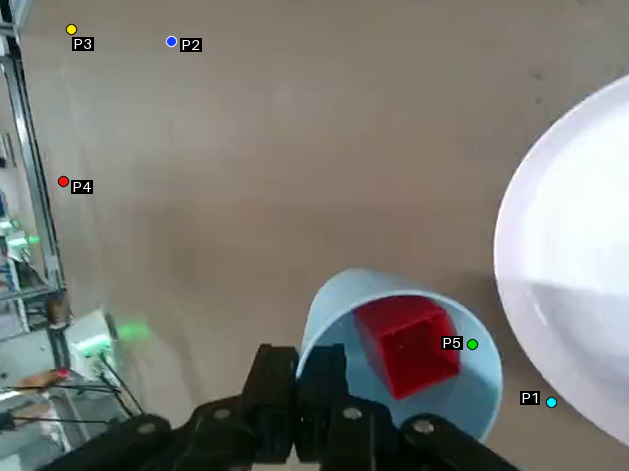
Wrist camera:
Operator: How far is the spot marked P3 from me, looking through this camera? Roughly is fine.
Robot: approx. 38 inches
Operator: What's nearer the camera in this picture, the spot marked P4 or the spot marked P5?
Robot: the spot marked P5
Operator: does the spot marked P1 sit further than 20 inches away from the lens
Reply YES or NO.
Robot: NO
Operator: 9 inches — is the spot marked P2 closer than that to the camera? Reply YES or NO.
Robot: NO
